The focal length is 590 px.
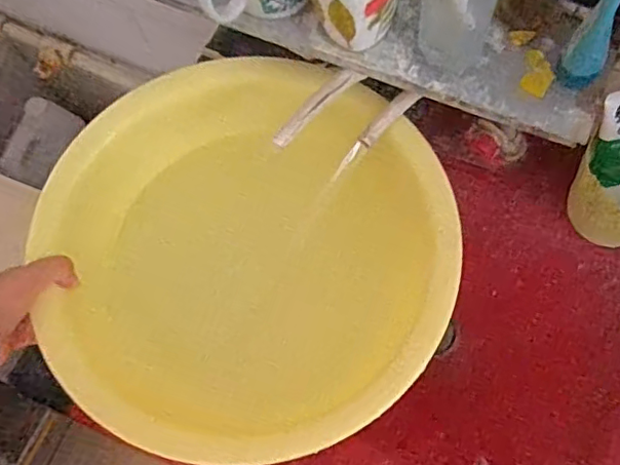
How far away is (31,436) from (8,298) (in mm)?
773

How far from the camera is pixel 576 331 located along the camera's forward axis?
63.1 centimetres

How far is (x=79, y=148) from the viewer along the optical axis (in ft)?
1.917

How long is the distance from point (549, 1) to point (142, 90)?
0.389 metres

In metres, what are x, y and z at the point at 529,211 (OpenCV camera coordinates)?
(0.262, -0.025, 0.668)

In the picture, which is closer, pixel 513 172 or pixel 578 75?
pixel 578 75

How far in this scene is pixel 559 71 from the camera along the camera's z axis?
495 mm

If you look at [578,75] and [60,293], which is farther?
[60,293]

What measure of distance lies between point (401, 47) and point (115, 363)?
0.387 meters

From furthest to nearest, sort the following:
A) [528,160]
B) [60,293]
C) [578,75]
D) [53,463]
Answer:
[53,463]
[528,160]
[60,293]
[578,75]

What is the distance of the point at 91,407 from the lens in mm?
534

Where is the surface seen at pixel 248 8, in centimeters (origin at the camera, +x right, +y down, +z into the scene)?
(-5.1, -20.2, 55.1)

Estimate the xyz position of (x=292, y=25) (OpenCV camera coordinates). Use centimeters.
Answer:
(-1.3, -19.1, 55.5)

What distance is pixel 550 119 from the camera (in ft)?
1.607

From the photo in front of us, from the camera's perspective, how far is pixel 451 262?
532 mm

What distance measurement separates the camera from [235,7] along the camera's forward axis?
21.73 inches

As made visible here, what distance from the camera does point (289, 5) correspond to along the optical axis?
54.3cm

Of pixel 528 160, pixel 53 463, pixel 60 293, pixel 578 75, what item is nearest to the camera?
pixel 578 75

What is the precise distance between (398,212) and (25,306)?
340mm

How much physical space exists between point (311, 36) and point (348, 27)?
0.070m

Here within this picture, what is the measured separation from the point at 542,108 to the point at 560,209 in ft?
0.661

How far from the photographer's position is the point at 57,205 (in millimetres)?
578
